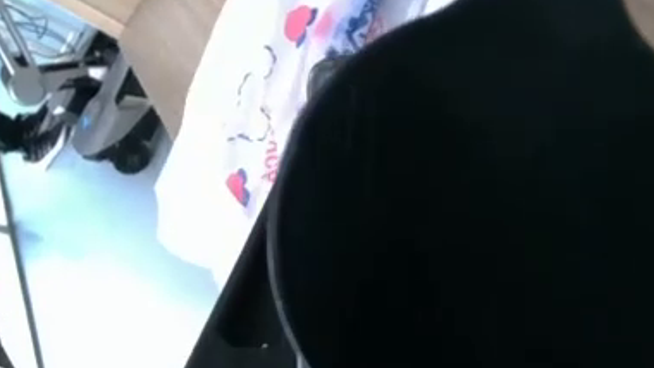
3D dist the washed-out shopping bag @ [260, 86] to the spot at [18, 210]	262cm
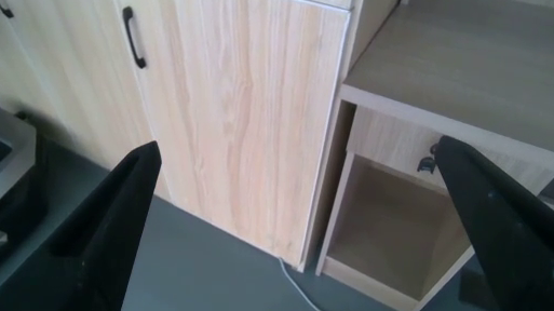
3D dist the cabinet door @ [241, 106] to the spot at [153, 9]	23cm
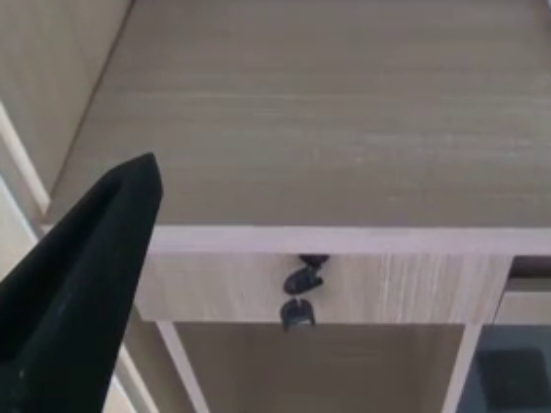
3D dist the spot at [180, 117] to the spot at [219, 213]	10cm
